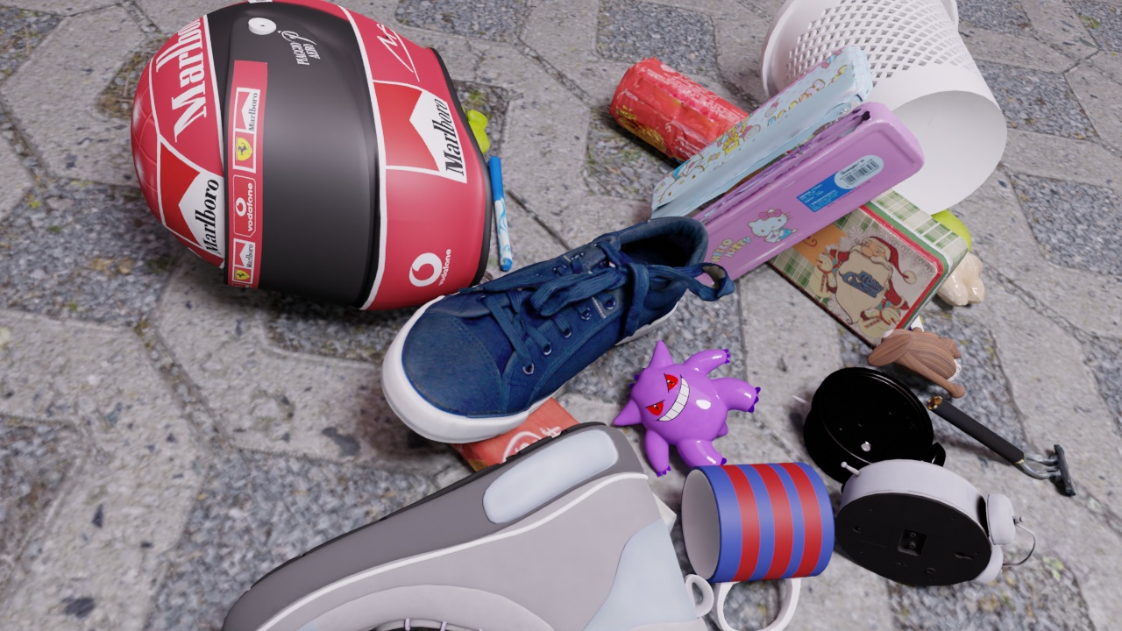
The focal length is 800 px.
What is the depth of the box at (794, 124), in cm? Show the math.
Opposite edges: (652, 215), (872, 82)
Real size ≈ 21.2 cm
Size in the image = √((872 - 652)² + (215 - 82)²) = 257 px
Depth = focal length · real size / size in the image = 800 · 21.2 / 257 = 66.0 cm
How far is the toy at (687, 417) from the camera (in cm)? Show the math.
Opposite edges: (726, 350), (659, 476)
Real size ≈ 10.6 cm
Size in the image = √((726 - 659)² + (476 - 350)²) = 143 px
Depth = focal length · real size / size in the image = 800 · 10.6 / 143 = 59.3 cm
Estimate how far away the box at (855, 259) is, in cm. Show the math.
Opposite edges: (801, 241), (910, 328)
Real size ≈ 12.2 cm
Size in the image = √((910 - 801)² + (328 - 241)²) = 139 px
Depth = focal length · real size / size in the image = 800 · 12.2 / 139 = 70.2 cm
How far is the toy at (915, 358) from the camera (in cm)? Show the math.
Opposite edges: (868, 355), (965, 393)
Real size ≈ 8.4 cm
Size in the image = √((965 - 868)² + (393 - 355)²) = 104 px
Depth = focal length · real size / size in the image = 800 · 8.4 / 104 = 64.6 cm
